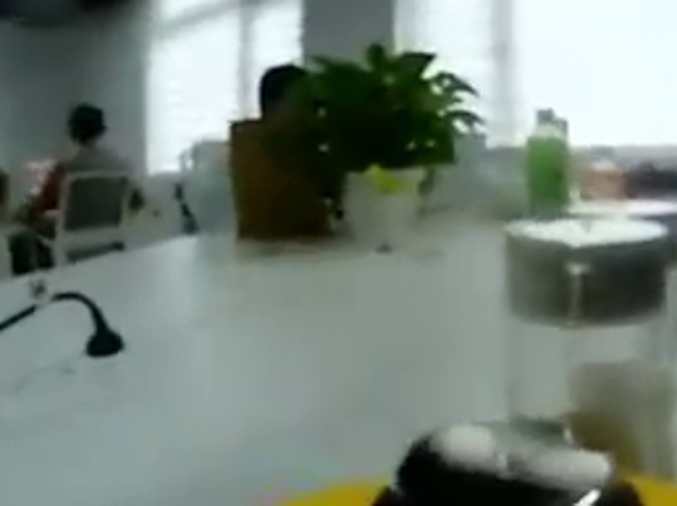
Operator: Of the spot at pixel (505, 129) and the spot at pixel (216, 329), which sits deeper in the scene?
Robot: spot at pixel (505, 129)
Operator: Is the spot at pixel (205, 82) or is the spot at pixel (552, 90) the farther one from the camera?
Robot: spot at pixel (205, 82)
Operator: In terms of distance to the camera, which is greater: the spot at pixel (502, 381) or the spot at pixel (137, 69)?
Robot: spot at pixel (137, 69)
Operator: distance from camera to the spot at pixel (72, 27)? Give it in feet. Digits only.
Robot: 15.6
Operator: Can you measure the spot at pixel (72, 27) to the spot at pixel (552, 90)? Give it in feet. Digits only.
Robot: 15.6
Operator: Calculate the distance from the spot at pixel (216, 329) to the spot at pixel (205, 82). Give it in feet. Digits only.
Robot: 11.4
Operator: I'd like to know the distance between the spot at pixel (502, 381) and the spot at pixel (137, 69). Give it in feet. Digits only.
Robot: 14.7
